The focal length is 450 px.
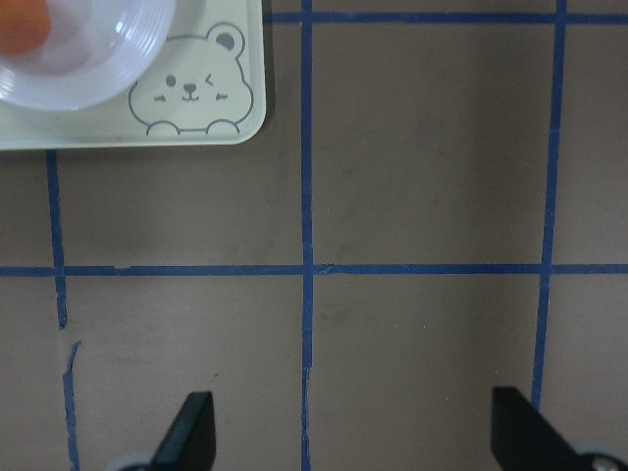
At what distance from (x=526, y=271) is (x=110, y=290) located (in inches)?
16.34

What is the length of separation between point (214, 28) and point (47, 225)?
0.247m

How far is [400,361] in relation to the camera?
467mm

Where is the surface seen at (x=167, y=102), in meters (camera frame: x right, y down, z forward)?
(-0.143, -0.122, 0.426)

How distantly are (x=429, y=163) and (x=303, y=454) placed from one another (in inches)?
12.96

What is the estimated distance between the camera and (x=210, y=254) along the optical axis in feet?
1.470

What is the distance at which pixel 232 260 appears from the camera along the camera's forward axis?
1.475 feet

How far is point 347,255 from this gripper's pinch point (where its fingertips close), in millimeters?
295

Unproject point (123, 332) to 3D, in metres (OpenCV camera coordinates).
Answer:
(-0.197, 0.100, 0.453)

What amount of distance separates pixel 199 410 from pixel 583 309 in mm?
450

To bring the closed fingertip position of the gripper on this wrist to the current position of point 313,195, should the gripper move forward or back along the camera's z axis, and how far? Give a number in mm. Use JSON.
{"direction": "forward", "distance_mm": 283}

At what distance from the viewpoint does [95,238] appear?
0.442 m

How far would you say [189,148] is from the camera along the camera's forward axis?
0.434 m

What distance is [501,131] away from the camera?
1.432 ft

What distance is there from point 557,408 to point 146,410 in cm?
42.9

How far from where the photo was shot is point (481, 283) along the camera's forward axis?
1.499ft

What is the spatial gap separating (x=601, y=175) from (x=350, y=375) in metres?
0.319

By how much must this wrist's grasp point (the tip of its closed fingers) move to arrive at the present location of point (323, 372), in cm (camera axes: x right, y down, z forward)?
(-0.7, 8.4, 30.8)

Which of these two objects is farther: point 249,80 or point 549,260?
point 549,260

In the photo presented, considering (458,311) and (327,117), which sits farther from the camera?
(458,311)

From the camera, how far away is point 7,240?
0.439 meters

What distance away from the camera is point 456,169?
0.441 metres

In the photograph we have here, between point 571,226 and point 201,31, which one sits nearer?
point 201,31

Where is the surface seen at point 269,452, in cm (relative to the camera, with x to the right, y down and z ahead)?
(-5.3, 23.3, 47.9)

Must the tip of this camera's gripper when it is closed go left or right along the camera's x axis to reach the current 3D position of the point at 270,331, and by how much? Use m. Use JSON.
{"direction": "left", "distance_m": 0.061}
